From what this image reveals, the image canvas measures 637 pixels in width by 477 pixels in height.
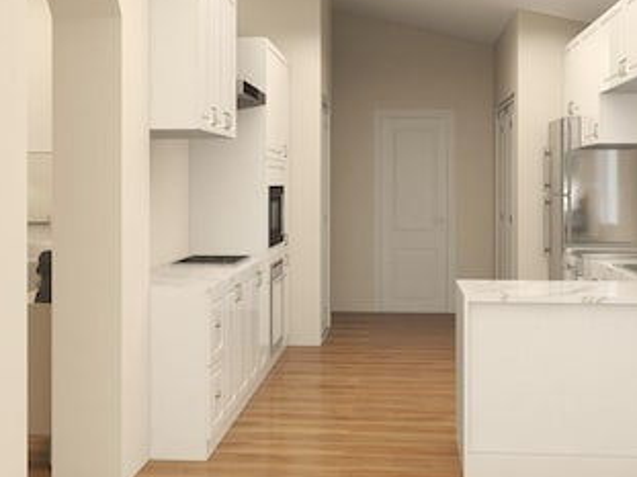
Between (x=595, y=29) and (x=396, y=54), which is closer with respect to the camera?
(x=595, y=29)

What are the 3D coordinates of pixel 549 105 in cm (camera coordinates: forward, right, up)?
(779, 191, 110)

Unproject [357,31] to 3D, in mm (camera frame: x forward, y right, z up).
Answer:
(9624, 400, 2125)

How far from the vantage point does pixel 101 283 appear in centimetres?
408

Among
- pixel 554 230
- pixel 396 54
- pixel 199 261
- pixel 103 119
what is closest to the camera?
pixel 103 119

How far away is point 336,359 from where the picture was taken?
7152 millimetres

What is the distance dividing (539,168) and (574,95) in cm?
106

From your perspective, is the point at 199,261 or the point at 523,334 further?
the point at 199,261

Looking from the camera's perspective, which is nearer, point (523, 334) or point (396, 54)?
point (523, 334)

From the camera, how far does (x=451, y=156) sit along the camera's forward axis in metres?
9.66

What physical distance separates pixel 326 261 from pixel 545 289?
166 inches

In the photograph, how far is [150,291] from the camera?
4536mm

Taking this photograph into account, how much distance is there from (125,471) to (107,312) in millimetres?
706

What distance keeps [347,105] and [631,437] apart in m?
6.00

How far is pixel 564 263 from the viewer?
6700 millimetres

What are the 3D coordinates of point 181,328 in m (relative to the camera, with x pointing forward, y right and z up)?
(4.54, -0.65, -0.42)

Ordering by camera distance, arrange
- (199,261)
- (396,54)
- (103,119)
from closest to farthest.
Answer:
(103,119) → (199,261) → (396,54)

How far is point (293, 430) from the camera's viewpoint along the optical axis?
200 inches

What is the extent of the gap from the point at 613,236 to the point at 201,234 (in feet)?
9.70

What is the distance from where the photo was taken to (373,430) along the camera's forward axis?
5.08 meters

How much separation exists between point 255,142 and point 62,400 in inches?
106

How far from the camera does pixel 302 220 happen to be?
774 cm

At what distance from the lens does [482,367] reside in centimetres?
425
